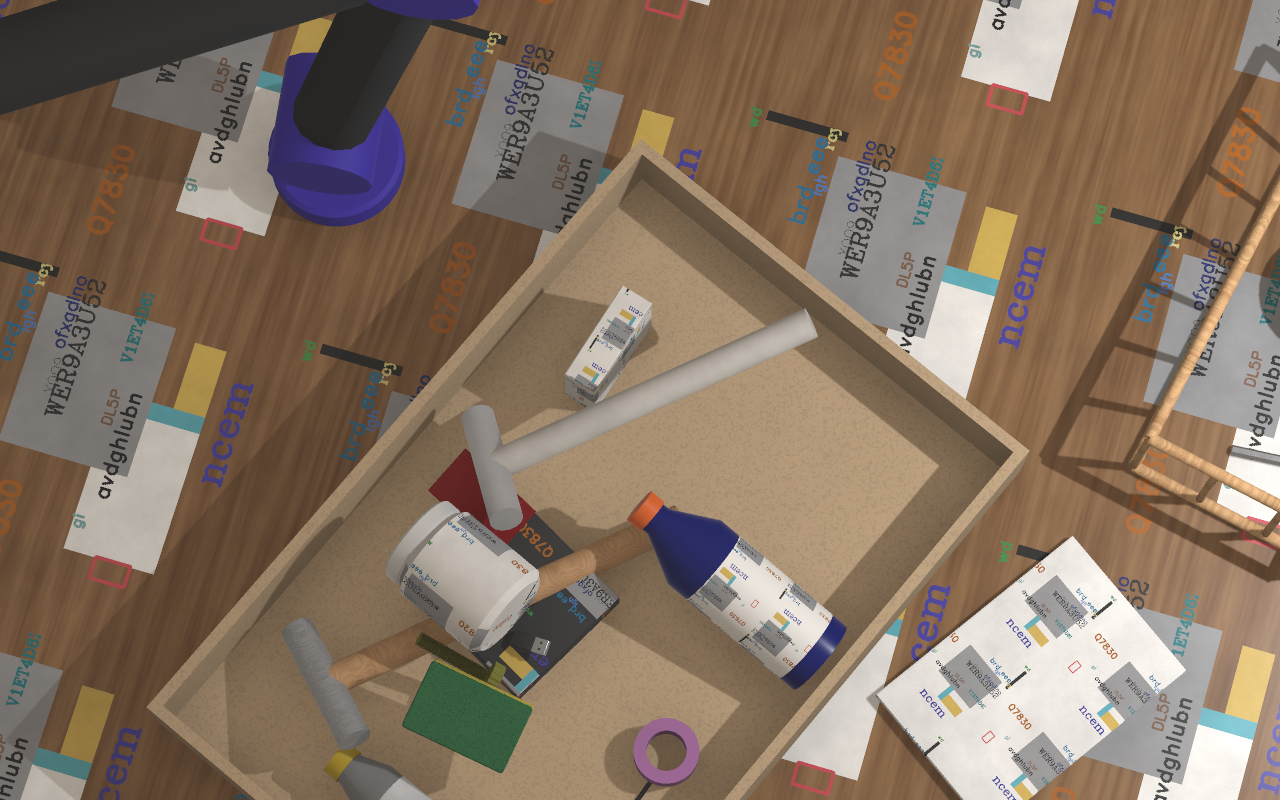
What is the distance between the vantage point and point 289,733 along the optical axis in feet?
10.52

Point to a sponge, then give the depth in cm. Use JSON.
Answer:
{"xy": [467, 715], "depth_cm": 312.5}

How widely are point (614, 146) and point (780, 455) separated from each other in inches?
11.54

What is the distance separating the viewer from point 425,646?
316.6cm

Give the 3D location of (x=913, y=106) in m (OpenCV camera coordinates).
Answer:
(0.226, -0.242, 3.327)

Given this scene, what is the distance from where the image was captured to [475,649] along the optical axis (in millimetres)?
3133

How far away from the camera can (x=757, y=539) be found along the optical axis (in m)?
3.24

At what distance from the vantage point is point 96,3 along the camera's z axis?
2777 millimetres

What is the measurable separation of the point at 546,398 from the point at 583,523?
10.7 centimetres

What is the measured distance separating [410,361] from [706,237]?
10.32 inches

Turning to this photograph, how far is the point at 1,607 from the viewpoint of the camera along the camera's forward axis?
3231mm

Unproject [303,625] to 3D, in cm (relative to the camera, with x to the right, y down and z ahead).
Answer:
(-26.6, 17.8, 318.4)

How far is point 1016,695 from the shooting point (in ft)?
10.52

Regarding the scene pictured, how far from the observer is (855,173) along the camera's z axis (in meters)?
3.31

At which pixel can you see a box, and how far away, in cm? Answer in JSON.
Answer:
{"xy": [608, 348], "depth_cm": 319.9}

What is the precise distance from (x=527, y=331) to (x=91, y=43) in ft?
2.00
